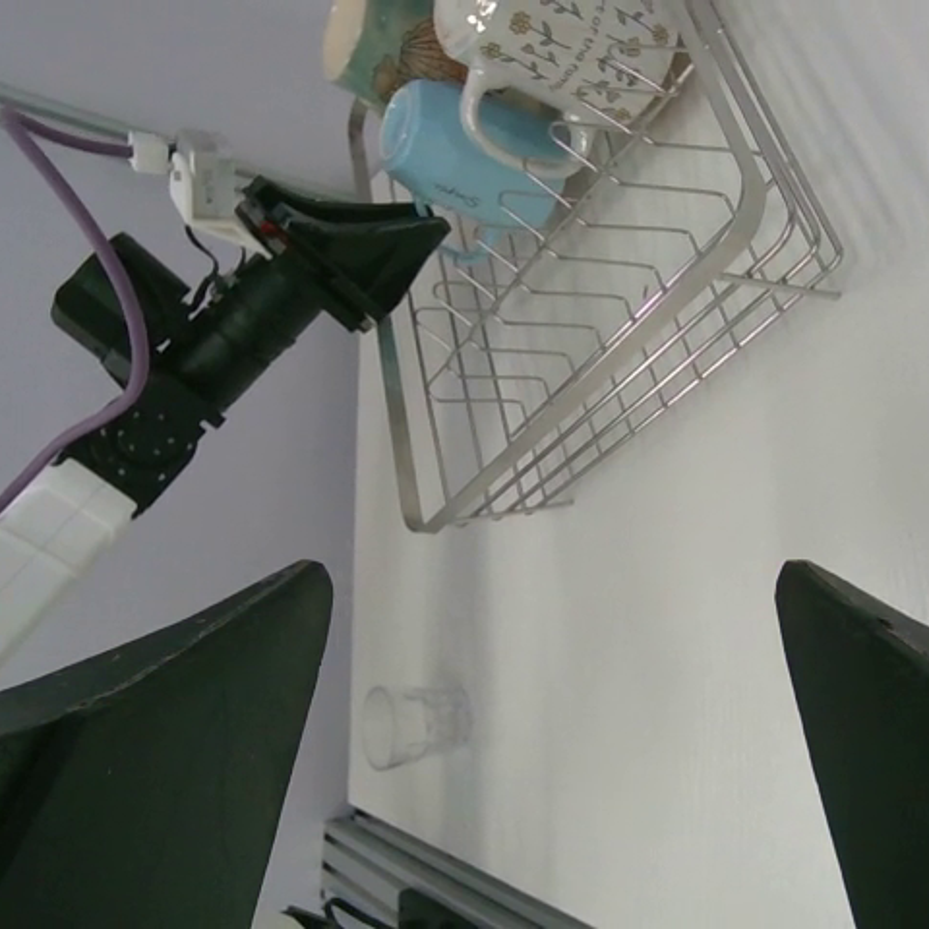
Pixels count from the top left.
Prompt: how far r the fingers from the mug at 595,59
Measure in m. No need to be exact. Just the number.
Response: 0.38

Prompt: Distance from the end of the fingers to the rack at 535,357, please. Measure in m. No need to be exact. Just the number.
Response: 0.45

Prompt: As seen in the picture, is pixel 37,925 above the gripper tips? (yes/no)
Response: no

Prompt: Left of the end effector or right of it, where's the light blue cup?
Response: left

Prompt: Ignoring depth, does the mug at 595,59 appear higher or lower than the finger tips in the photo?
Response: higher

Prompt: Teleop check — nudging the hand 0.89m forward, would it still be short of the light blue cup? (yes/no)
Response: no

